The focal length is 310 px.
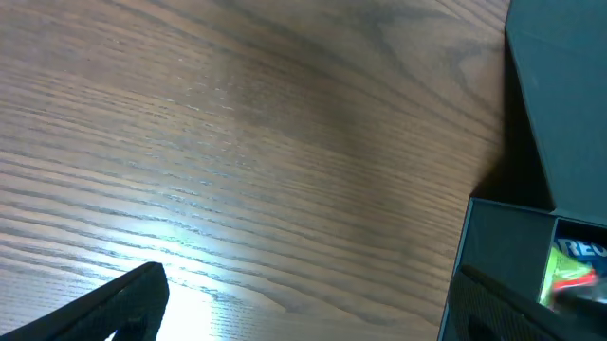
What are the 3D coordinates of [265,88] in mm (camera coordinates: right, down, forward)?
(-32, -65, 244)

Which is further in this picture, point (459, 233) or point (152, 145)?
point (459, 233)

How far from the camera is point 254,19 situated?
0.238m

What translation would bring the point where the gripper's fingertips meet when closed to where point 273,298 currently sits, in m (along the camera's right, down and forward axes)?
(-0.026, 0.074, 0.162)

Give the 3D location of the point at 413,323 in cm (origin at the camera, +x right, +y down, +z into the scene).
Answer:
(10.3, 14.5, 29.1)

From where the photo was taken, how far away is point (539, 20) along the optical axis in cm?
29.6

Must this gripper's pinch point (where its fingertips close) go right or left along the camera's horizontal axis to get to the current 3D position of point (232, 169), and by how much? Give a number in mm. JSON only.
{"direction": "left", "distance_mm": 56}

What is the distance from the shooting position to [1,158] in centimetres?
20.7

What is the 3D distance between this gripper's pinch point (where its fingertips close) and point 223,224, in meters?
0.162

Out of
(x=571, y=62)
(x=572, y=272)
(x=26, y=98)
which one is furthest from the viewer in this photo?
(x=571, y=62)

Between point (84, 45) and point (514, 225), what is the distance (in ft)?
1.155

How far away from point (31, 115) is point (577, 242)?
45.9cm

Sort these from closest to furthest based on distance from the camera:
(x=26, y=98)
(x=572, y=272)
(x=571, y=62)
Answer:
(x=26, y=98)
(x=572, y=272)
(x=571, y=62)

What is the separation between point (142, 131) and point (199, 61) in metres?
0.067

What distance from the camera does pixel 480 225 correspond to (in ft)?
0.922

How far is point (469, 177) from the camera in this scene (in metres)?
0.294

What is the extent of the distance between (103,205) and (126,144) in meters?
0.047

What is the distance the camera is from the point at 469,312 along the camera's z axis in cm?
8.4

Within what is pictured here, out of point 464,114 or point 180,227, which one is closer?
point 180,227

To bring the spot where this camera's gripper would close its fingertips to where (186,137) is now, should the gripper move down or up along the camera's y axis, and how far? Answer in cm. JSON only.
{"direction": "up", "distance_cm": 5.9}

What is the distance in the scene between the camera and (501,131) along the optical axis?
0.298 metres

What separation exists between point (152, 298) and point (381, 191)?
0.217 meters

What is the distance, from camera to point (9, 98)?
0.676ft

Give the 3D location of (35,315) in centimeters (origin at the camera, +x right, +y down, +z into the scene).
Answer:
(-19.4, 10.4, 21.9)

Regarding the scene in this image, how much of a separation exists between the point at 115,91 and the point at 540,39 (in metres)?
0.382

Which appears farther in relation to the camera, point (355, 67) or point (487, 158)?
point (487, 158)

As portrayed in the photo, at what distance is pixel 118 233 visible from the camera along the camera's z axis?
227mm
